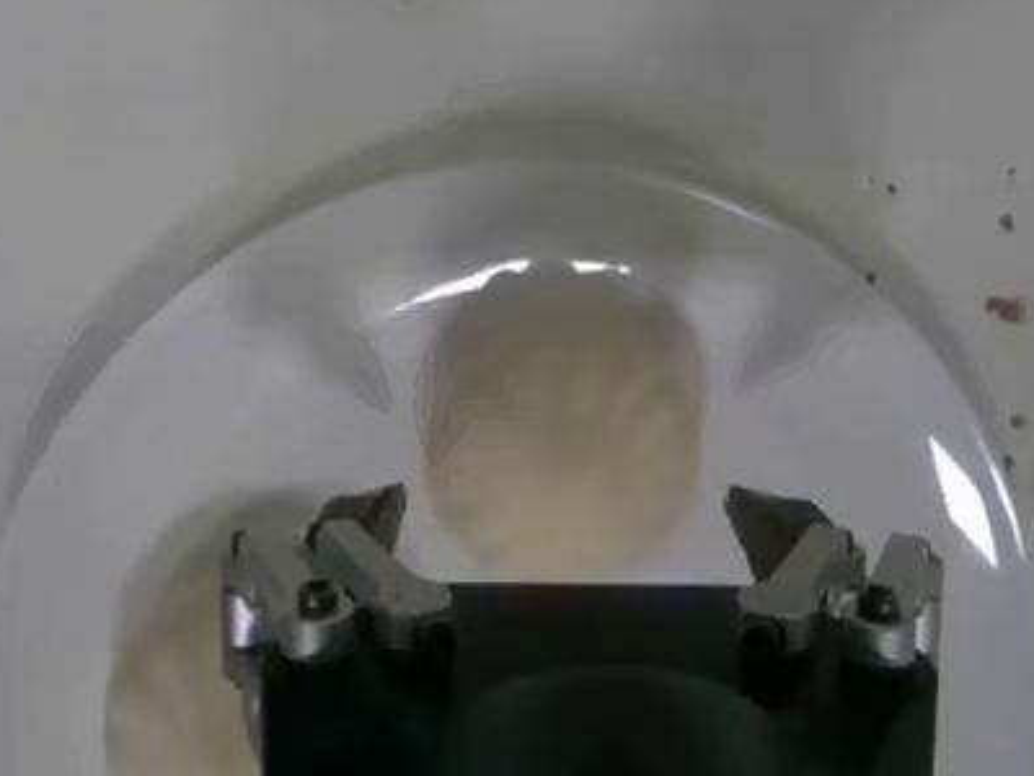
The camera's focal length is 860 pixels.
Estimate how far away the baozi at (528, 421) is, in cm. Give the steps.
True span ≈ 8.9 cm
Endpoints: (417, 421), (704, 421)
Apparent span = 704 − 417 = 287 px
Depth = focal length × true span ÷ apparent span = 860 × 8.9 ÷ 287 = 26.7 cm
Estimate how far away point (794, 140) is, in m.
0.280
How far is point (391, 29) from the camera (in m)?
0.263
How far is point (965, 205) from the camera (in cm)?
28.8
